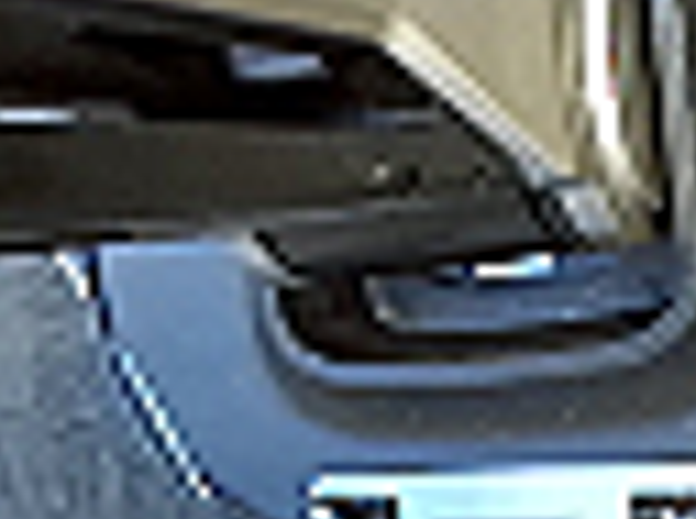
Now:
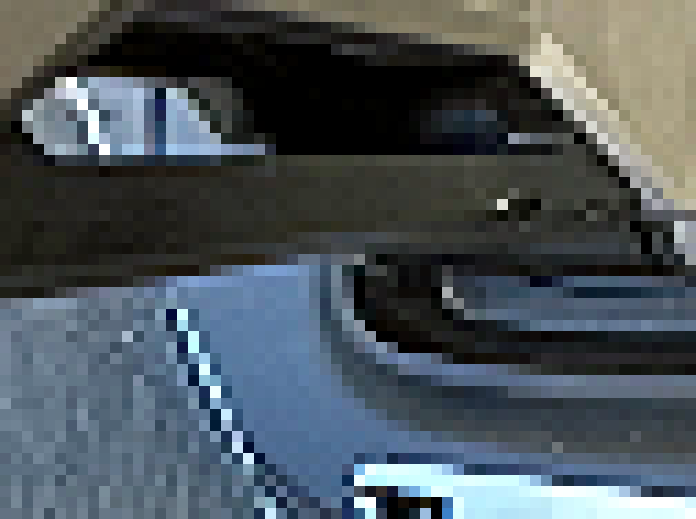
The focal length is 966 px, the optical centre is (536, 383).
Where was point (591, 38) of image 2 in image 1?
[446, 17]
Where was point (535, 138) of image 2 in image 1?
[408, 117]
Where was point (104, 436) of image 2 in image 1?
[78, 514]
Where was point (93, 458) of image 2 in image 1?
out of view
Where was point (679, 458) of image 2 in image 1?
[610, 426]
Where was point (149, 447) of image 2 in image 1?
[123, 518]
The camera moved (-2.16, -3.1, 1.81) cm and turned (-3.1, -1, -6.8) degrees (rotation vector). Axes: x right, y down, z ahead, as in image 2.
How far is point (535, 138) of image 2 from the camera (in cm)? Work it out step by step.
In image 1: (408, 117)
Lens distortion: small
Corrected for the turn = (408, 117) rotated by (3.1, 1, 6.8) degrees = (459, 48)
Shift in y = 48 − 138 = -90 px
Pixels from centre = 48 − 383 = -335 px
Depth = (focal length × move down − pixels from centre × move ahead) / shift = (966 × (-3.1) − (-335) × 1.81) / (-90) = (-2994.6 − (-606.35)) / (-90) = -2388.25 / (-90) = 26.5 cm
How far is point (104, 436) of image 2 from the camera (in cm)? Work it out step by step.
In image 1: (78, 514)
Lens distortion: small
Corrected for the turn = (78, 514) rotated by (3.1, 1, 6.8) degrees = (91, 407)
Shift in y = 407 − 436 = -29 px
Pixels from centre = 407 − 383 = 24 px
Depth = (focal length × move down − pixels from centre × move ahead) / shift = (966 × (-3.1) − 24 × 1.81) / (-29) = (-2994.6 − 43.44) / (-29) = -3038.04 / (-29) = 104.8 cm
